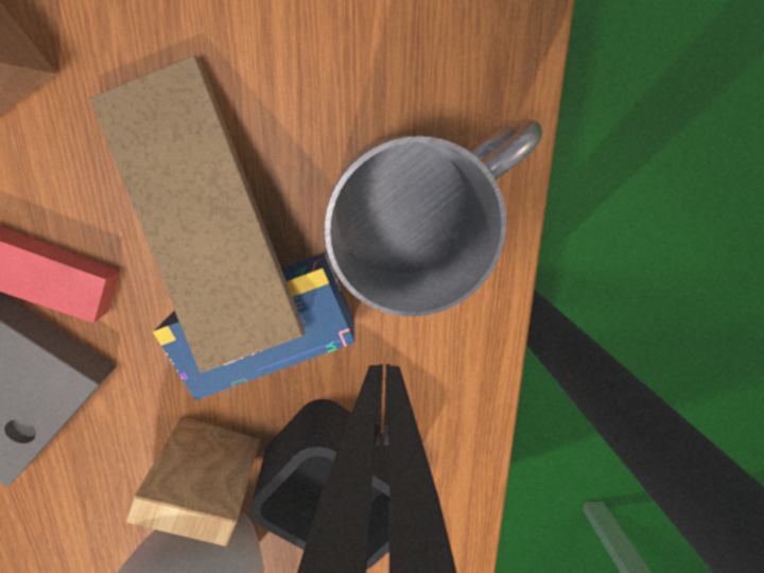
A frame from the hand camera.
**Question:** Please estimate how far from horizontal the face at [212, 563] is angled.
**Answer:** about 84 degrees

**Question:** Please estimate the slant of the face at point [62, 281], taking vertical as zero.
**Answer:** about 90 degrees

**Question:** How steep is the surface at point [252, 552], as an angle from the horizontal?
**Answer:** about 76 degrees

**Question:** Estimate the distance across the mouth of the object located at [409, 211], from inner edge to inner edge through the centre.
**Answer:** about 3 inches

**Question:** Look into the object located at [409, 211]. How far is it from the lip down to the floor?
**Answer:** about 2 inches

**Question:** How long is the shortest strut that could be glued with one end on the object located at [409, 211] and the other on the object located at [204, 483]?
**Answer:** about 5 inches

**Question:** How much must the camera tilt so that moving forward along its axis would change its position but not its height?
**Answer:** about 70 degrees

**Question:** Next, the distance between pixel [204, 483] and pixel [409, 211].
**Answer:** about 7 inches

